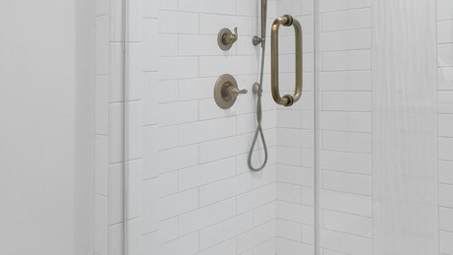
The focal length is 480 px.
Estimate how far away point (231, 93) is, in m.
1.704
